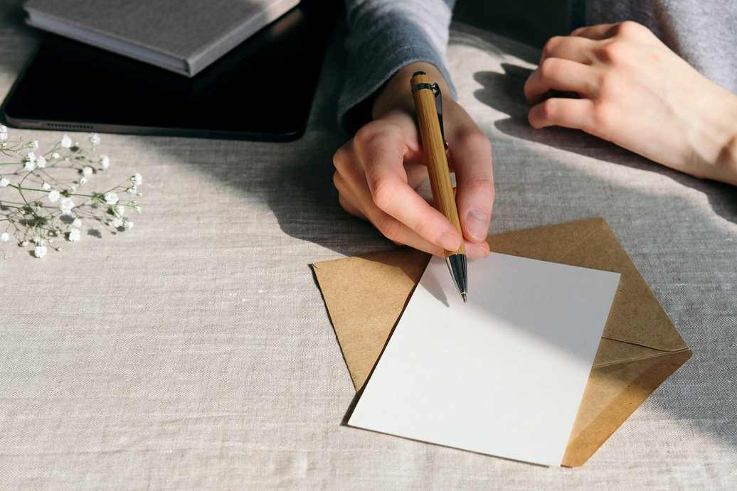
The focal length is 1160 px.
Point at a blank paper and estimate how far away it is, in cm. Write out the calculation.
Position in the image: (492, 357)
Edge pixels: (351, 424), (618, 283)
Apparent size = √((618 - 351)² + (424 - 283)²) = 302 px
True size ≈ 13.4 cm
Depth = focal length × true size / apparent size = 1160 × 13.4 / 302 = 51.5 cm
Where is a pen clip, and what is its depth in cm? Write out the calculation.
Position in the image: (439, 111)
Edge pixels: (435, 83), (446, 149)
Apparent size = √((446 - 435)² + (149 - 83)²) = 67 px
True size ≈ 3.5 cm
Depth = focal length × true size / apparent size = 1160 × 3.5 / 67 = 60.6 cm
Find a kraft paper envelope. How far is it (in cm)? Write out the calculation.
Position in the image: (577, 245)
Edge pixels: (318, 283), (689, 349)
Apparent size = √((689 - 318)² + (349 - 283)²) = 377 px
True size ≈ 17.4 cm
Depth = focal length × true size / apparent size = 1160 × 17.4 / 377 = 53.5 cm
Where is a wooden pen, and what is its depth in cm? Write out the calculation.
Position in the image: (439, 168)
Edge pixels: (420, 71), (464, 300)
Apparent size = √((464 - 420)² + (300 - 71)²) = 233 px
True size ≈ 11.4 cm
Depth = focal length × true size / apparent size = 1160 × 11.4 / 233 = 56.8 cm
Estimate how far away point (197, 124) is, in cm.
63.2
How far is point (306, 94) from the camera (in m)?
0.661
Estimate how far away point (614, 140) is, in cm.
62.6
